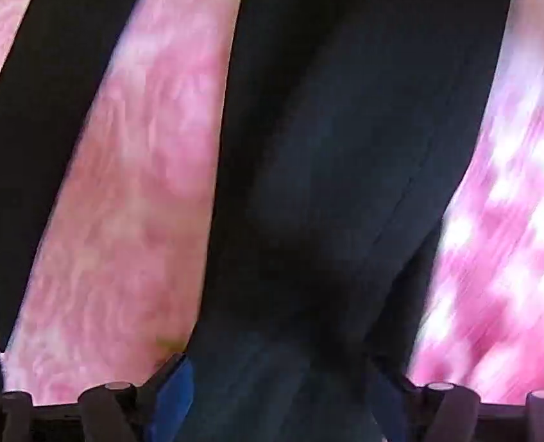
Depth-wise, pixel x=258, y=82 or pixel x=505, y=12: which comes first?
Pixel x=505, y=12
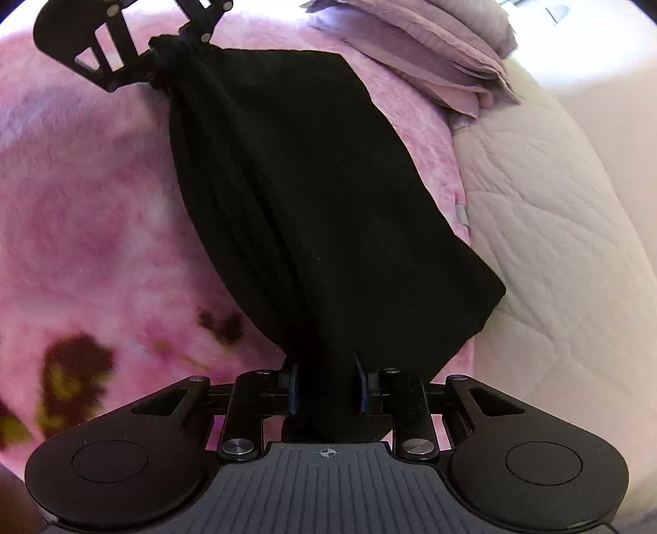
Depth-wise, pixel x=246, y=422 or pixel x=123, y=265: which comes first?
Pixel x=246, y=422
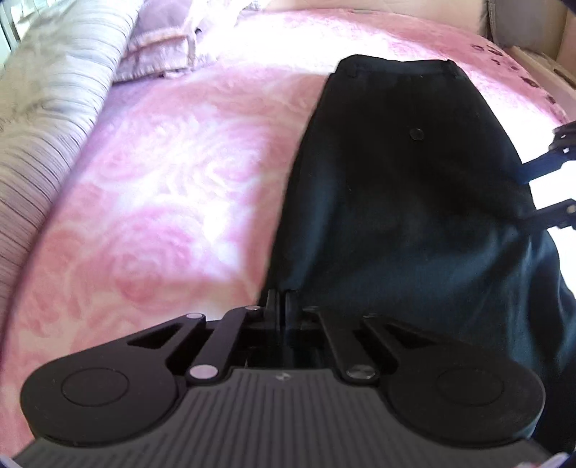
Depth-wise, pixel x=364, y=460 or pixel x=311, y=207: which comes first?
Pixel x=364, y=460
